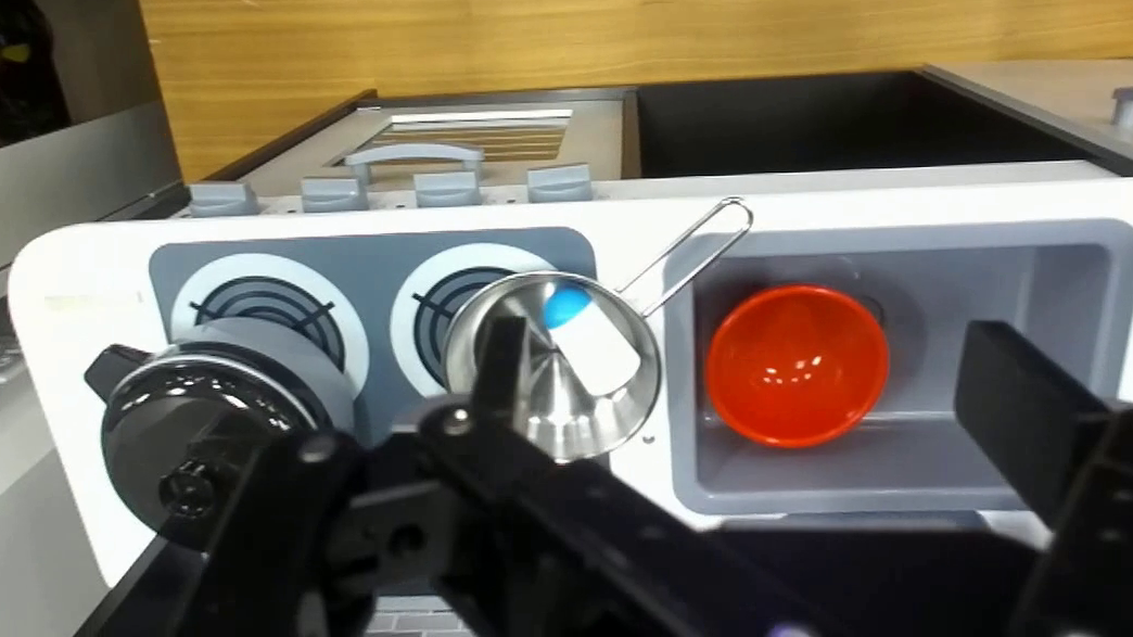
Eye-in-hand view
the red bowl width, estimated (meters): 0.107
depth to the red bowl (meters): 0.506
